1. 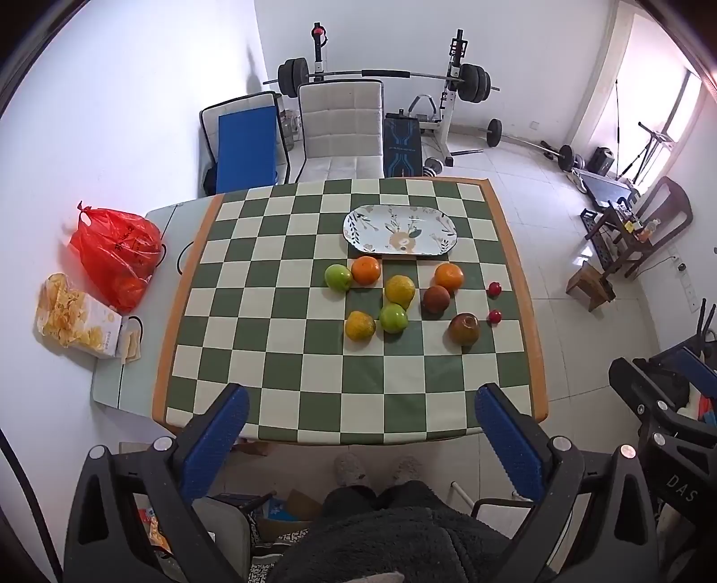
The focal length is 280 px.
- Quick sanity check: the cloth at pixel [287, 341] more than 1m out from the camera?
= no
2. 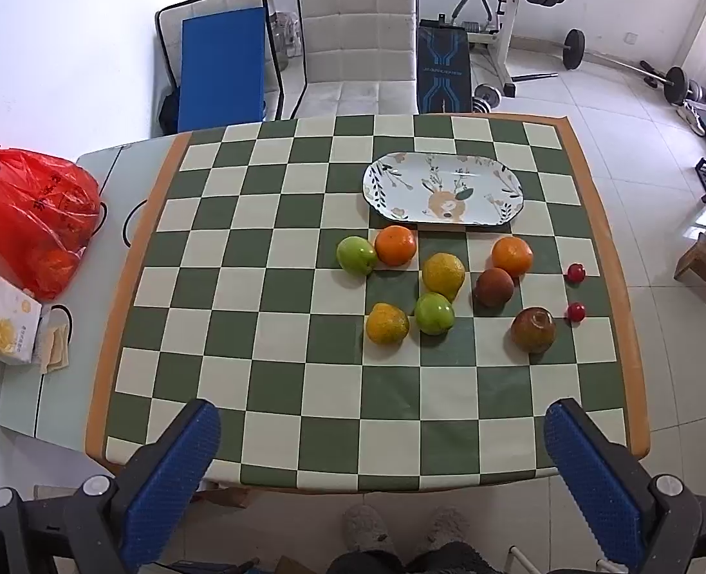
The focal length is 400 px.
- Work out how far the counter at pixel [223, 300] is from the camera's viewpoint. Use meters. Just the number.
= 0.59
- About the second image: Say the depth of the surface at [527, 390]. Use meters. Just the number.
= 0.50
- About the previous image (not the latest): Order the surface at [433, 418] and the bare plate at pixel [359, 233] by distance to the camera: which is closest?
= surface at [433, 418]
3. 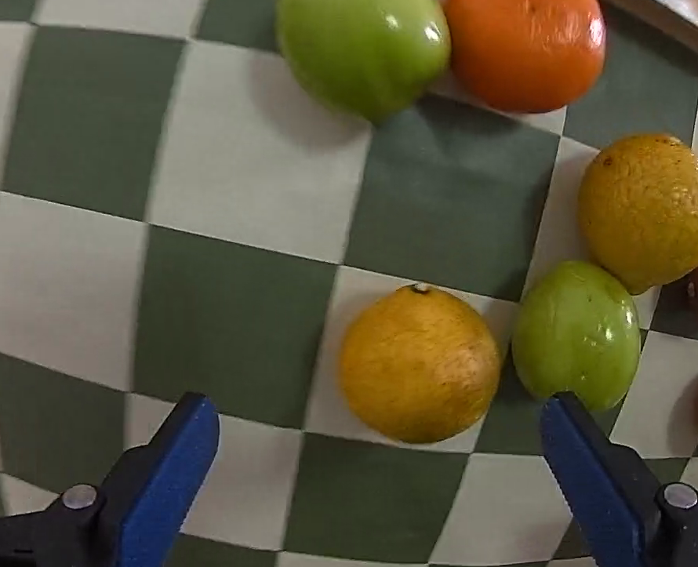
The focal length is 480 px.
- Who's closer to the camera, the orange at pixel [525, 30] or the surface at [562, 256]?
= orange at pixel [525, 30]
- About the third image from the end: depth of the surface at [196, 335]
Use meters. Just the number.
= 0.54
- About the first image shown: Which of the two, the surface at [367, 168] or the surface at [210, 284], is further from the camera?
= surface at [367, 168]
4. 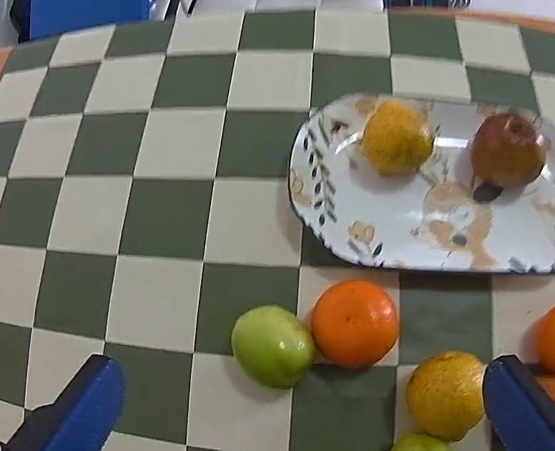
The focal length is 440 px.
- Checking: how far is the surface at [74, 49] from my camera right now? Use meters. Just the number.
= 0.46
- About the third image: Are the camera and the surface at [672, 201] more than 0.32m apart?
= no
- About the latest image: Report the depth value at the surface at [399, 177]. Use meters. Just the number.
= 0.36
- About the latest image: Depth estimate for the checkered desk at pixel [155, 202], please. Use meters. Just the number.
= 0.38
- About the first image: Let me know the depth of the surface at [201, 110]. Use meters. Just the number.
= 0.94
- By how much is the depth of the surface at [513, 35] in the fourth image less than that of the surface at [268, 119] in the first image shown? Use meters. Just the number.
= 0.57
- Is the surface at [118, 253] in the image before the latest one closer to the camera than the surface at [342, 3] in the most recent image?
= yes
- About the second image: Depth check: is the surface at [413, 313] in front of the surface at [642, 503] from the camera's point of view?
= no
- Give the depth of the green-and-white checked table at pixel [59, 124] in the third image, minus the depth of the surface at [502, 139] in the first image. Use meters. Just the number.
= -1.97
